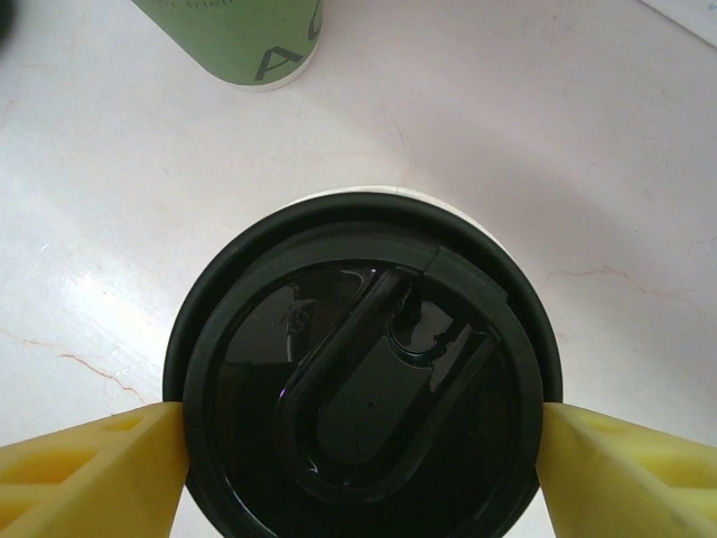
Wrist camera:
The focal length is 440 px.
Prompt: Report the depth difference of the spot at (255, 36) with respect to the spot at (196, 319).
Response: 0.060 metres

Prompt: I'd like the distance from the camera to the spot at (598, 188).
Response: 0.213 metres

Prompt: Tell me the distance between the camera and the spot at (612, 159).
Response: 0.213 metres

